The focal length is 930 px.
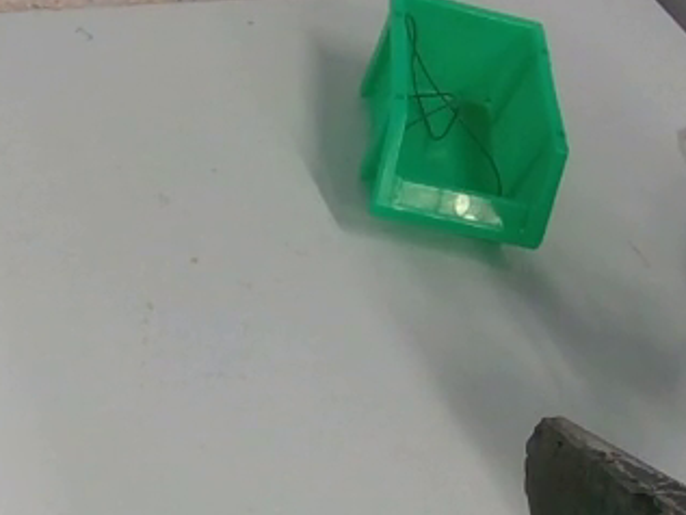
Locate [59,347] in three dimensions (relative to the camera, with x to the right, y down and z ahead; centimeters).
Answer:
(-16.0, 5.0, 51.0)

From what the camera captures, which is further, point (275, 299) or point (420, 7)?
point (420, 7)

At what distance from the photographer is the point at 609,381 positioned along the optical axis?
620 mm

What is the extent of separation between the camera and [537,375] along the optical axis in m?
0.605

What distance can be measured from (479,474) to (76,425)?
23.1 centimetres

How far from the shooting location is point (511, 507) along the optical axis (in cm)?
53.4

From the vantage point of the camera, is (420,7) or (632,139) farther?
(632,139)

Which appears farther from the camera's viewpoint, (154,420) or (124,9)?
(124,9)

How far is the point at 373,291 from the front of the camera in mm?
609

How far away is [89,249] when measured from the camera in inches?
22.03

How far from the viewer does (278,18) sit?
0.769 metres

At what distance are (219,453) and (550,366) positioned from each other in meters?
0.234

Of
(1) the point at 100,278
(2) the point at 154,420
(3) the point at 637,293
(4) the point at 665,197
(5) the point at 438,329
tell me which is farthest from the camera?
(4) the point at 665,197

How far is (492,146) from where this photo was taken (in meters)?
0.729

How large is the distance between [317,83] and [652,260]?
0.932 ft

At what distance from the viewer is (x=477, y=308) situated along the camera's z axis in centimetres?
62.7

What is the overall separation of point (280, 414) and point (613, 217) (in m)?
0.337

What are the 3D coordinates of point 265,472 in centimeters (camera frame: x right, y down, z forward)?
(-4.3, 11.7, 49.9)

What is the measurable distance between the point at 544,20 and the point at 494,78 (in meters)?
0.184

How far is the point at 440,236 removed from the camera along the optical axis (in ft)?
2.163

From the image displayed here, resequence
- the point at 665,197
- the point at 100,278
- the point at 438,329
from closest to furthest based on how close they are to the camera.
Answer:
the point at 100,278 → the point at 438,329 → the point at 665,197

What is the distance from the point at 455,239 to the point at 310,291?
4.99 inches

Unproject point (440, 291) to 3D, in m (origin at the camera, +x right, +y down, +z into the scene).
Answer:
(0.063, 0.023, 0.626)
